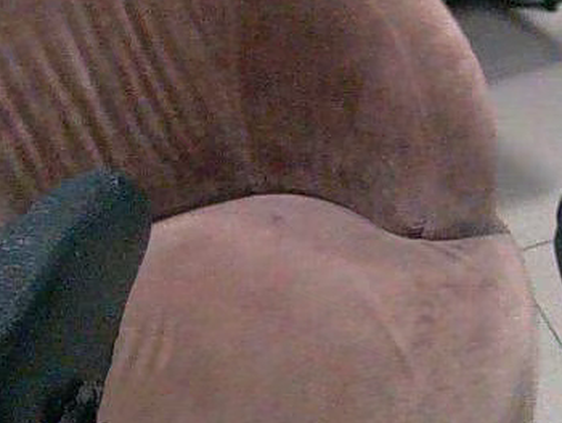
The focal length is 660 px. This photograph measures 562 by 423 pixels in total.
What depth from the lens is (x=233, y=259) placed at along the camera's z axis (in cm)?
76.5

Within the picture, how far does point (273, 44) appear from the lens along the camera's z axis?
2.422ft

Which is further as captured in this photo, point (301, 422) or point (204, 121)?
point (204, 121)

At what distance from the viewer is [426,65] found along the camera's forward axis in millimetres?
627

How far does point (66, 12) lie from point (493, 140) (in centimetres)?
52.2

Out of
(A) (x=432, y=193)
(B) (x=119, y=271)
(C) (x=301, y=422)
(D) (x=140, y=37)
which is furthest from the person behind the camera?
(D) (x=140, y=37)

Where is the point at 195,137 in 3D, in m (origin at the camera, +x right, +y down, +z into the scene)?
(-0.109, -0.094, 0.828)

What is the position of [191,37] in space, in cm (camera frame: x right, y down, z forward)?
(-10.8, -21.0, 77.9)

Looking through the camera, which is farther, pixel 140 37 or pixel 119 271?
pixel 140 37

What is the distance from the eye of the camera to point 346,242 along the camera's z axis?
745 mm

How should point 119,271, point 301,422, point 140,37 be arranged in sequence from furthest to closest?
point 140,37, point 301,422, point 119,271

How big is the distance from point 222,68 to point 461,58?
0.297 meters

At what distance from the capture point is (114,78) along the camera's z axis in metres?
0.797

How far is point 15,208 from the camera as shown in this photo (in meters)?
0.821

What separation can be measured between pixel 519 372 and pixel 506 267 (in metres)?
0.118

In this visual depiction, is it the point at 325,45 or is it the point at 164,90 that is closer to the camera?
the point at 325,45

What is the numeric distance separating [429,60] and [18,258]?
1.968ft

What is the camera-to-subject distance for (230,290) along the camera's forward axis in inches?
28.31

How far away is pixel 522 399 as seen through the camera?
23.04 inches

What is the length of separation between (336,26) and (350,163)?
0.153 meters

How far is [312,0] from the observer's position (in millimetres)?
695

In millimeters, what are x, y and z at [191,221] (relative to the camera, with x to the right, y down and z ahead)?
(-116, 12, 859)

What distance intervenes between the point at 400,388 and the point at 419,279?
5.19 inches
